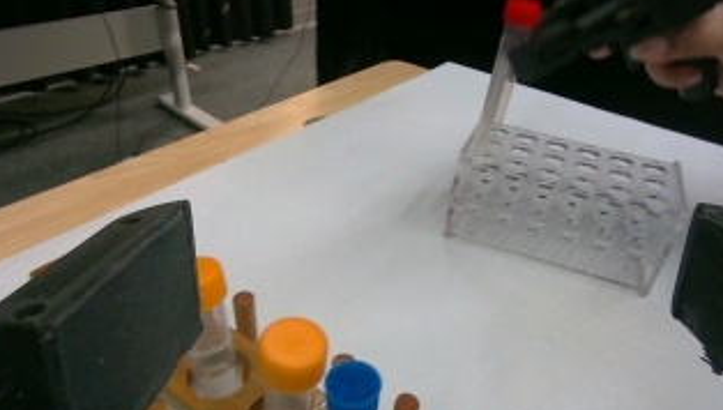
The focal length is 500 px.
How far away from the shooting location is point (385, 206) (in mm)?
426

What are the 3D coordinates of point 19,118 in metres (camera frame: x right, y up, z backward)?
(-1.215, 0.308, -1.827)

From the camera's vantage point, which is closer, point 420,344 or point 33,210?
point 420,344

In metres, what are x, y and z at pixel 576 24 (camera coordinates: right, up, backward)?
(0.132, 0.110, -0.296)

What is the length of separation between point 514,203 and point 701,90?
14.4 centimetres

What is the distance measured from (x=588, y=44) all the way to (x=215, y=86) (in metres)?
2.04

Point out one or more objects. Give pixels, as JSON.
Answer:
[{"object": "clear rack", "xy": [569, 201]}]

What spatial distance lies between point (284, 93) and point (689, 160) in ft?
5.82

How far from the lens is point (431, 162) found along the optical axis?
49.1 cm

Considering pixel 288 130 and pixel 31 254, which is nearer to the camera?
pixel 31 254

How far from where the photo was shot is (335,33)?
158.8 cm

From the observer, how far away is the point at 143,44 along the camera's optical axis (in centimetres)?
172.4

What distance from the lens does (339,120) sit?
557mm

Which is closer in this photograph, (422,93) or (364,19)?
(422,93)

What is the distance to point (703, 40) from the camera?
281 millimetres

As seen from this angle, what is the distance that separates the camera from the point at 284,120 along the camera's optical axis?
1.946 ft

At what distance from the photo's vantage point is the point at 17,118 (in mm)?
1826

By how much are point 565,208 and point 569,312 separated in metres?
0.07
